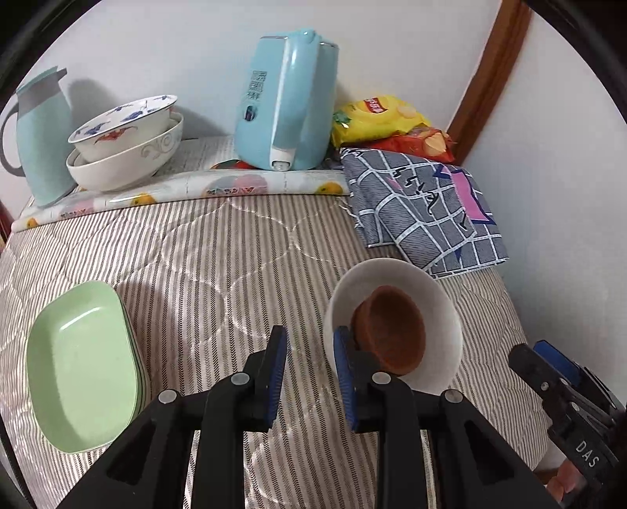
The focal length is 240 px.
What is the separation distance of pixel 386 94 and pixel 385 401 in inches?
20.73

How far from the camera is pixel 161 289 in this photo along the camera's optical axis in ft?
0.668

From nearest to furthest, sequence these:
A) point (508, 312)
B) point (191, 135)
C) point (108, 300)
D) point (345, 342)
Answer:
point (345, 342), point (108, 300), point (508, 312), point (191, 135)

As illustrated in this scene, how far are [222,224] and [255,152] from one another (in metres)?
0.118

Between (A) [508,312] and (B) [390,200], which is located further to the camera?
(A) [508,312]

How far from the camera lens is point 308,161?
12.50 inches

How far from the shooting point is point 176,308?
0.647ft

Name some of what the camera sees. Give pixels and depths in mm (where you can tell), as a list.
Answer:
- brown bowl [392, 333]: 190 mm
- white bowl [439, 313]: 193 mm
- blue jug [39, 133]
- blue kettle [286, 102]: 195 mm
- folded checked cloth [423, 212]

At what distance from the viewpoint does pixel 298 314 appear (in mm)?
220

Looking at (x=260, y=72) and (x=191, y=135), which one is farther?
(x=191, y=135)

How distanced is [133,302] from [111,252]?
0.267 ft

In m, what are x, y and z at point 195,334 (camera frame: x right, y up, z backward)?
(-0.100, -0.055, -0.190)

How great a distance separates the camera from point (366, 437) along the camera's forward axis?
6.58 inches

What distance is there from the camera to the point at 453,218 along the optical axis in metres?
0.304

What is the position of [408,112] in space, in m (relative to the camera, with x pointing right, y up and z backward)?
(0.168, 0.271, -0.319)

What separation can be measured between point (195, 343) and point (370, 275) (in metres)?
0.161

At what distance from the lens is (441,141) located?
0.309 m

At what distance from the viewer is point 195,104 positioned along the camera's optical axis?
1.036ft
